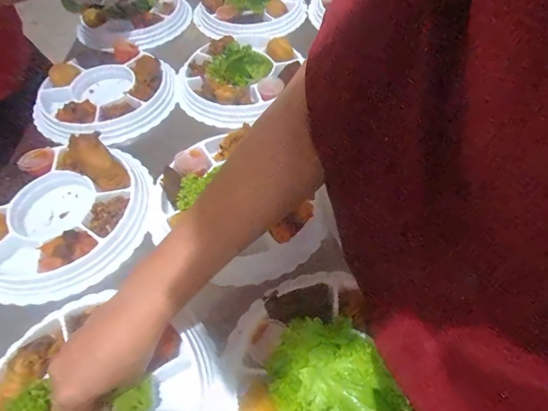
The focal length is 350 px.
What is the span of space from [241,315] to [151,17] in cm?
63.5

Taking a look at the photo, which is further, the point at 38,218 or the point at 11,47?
the point at 11,47

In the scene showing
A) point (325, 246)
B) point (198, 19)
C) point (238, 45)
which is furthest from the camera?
point (198, 19)

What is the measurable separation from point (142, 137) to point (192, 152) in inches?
5.14

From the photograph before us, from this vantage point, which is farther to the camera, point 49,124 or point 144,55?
point 144,55

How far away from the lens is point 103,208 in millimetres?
430

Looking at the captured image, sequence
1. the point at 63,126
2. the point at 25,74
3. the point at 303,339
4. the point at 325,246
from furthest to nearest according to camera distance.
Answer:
the point at 25,74, the point at 63,126, the point at 325,246, the point at 303,339

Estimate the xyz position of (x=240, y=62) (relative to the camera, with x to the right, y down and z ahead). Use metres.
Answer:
(-0.058, -0.248, 0.607)

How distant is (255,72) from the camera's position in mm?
578

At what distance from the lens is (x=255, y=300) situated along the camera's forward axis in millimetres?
381

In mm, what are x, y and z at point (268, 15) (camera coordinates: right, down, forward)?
(-11, -372, 688)

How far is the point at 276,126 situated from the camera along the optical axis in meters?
0.297

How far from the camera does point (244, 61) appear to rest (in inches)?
24.12

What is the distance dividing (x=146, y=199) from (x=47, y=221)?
0.125 metres

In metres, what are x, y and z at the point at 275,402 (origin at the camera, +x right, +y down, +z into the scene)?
(0.001, 0.164, 0.291)

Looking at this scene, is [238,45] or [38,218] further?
[238,45]

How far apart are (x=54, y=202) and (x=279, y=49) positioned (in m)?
0.450

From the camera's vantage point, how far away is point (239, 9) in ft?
2.277

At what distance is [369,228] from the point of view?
1.091 ft

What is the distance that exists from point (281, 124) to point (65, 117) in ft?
1.328

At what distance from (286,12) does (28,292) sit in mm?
639

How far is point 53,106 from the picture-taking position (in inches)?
23.47

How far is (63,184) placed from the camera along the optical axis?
474 mm
